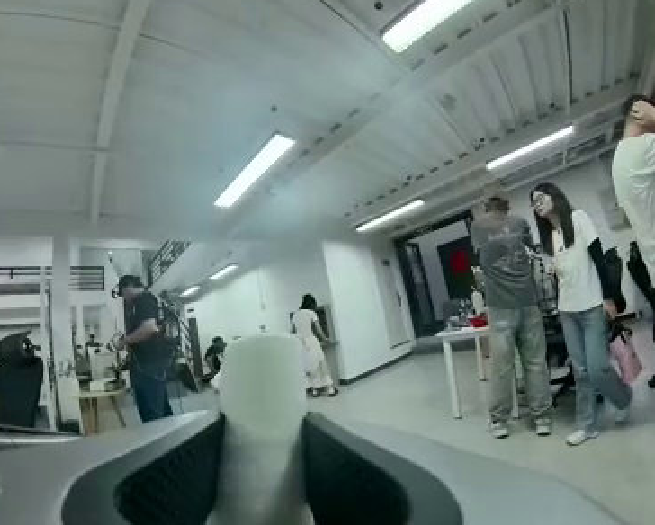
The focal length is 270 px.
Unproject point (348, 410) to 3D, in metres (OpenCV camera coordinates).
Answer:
(0.279, 1.632, 2.790)

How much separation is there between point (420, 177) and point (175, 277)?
4494 mm

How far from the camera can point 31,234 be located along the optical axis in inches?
85.17

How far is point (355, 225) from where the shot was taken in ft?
15.80

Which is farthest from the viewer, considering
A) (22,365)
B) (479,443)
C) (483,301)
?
(483,301)

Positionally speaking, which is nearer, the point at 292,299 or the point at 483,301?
the point at 483,301

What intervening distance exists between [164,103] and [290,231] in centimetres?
329.7

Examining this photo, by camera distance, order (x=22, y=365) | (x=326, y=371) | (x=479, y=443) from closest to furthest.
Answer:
(x=22, y=365) < (x=479, y=443) < (x=326, y=371)

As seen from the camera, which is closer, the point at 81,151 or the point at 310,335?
the point at 81,151

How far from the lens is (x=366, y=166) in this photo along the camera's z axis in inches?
141.71

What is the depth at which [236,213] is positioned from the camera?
12.764 ft

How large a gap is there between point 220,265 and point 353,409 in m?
3.55

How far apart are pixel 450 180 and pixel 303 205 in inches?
88.60

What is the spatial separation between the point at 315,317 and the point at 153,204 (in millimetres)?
2712

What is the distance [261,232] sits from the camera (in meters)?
4.77

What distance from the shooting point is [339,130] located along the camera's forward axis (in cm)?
267.7

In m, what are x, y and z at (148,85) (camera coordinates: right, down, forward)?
(-1.251, -1.368, 1.555)

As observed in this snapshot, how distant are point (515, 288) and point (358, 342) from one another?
296.8 centimetres

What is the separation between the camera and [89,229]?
8.852ft

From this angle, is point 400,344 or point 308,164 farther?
point 400,344

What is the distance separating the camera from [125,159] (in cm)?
214.7

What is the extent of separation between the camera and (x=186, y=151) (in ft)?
7.88

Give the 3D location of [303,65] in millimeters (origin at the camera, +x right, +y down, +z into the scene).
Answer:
(-127, -1523, 1875)
